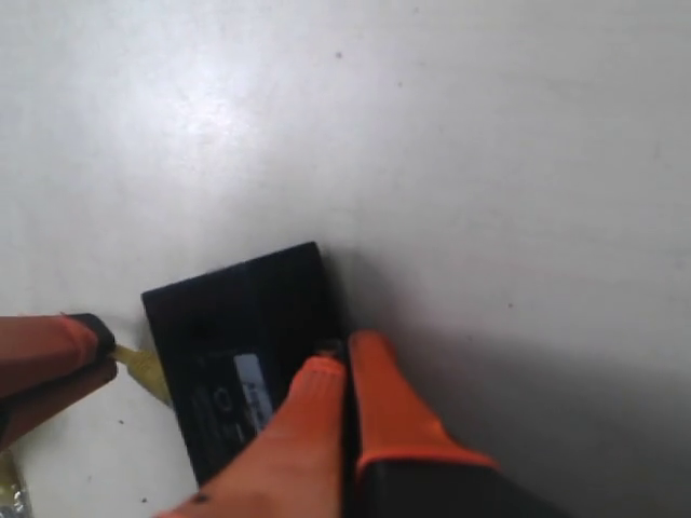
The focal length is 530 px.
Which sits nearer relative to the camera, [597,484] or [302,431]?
[302,431]

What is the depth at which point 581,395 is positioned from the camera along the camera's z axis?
0.353ft

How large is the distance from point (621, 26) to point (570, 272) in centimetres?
4.5

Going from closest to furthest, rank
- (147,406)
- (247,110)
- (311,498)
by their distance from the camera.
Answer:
1. (311,498)
2. (247,110)
3. (147,406)

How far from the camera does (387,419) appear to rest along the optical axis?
0.265 feet

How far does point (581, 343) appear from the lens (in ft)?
0.348

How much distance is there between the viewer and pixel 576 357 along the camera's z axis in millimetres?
107

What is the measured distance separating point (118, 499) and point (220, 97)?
170 millimetres

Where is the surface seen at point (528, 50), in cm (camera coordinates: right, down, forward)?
(3.5, -3.6, 10.3)

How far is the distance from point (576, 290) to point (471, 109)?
0.042m

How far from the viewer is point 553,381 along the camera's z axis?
0.110 meters

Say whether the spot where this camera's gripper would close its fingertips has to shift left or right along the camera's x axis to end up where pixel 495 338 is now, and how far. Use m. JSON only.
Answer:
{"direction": "right", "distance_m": 0.031}

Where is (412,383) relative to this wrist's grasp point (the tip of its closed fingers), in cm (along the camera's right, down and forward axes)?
(1.5, 0.2, 0.9)

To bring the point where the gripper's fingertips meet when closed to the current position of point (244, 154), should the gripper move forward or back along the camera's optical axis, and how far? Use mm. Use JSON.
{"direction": "forward", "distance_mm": 28}

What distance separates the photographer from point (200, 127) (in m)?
0.156

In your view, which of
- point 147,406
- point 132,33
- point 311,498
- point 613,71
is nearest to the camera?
point 311,498

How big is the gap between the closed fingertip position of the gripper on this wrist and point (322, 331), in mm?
14

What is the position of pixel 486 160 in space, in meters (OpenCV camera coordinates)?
(0.029, -0.016, 0.111)

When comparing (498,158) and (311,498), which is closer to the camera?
(311,498)

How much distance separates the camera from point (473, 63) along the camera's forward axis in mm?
109

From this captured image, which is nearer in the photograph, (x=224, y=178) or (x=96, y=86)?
(x=224, y=178)

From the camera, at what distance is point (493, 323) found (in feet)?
0.379

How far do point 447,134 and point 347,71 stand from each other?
2.9 centimetres

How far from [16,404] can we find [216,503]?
110 millimetres

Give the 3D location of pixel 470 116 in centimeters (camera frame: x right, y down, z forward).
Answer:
(2.6, -2.5, 11.1)

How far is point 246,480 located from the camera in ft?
0.219

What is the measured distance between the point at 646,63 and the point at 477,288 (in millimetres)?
53
